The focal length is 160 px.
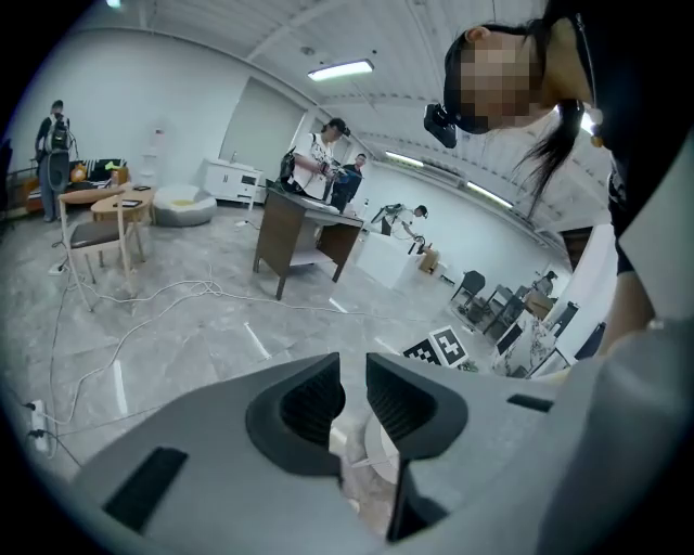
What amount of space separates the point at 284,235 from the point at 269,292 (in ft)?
1.560

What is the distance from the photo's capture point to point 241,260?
138.5 centimetres

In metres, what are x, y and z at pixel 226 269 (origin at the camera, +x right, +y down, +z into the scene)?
(-1.032, -0.049, 1.189)

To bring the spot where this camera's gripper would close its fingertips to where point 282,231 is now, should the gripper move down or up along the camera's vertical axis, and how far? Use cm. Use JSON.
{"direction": "up", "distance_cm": 35.3}

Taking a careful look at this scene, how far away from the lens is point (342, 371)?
888 mm

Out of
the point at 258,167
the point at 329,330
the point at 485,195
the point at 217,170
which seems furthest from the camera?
the point at 485,195

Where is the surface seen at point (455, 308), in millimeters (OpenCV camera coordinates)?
(2011, 625, 2725)

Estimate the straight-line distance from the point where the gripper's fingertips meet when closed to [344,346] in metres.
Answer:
1.051

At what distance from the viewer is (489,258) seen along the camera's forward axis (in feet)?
11.826

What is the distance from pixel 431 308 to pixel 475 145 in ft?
9.754

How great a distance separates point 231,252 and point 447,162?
167.38 inches

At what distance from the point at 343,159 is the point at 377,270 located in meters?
3.839

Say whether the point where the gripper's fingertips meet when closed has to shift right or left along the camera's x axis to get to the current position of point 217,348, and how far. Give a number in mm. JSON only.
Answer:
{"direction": "left", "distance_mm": 684}

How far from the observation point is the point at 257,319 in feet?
3.122

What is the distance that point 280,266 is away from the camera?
1.108m

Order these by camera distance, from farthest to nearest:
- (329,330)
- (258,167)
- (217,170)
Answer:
(258,167) > (217,170) > (329,330)

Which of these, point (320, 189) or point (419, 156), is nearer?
point (320, 189)

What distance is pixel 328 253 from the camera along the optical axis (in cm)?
176.7

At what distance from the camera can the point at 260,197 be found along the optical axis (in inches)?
118.10

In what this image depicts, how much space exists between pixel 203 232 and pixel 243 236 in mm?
480

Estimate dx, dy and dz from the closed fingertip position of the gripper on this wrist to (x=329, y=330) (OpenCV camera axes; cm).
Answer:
(-15.0, 34.4, 103.3)

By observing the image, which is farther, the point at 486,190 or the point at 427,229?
the point at 427,229

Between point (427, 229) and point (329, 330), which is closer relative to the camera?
point (329, 330)

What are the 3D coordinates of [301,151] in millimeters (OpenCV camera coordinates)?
(-420, -1115, 1233)

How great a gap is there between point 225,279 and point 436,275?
4665 millimetres

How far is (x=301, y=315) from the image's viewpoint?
45.43 inches

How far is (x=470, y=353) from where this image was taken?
1.554m
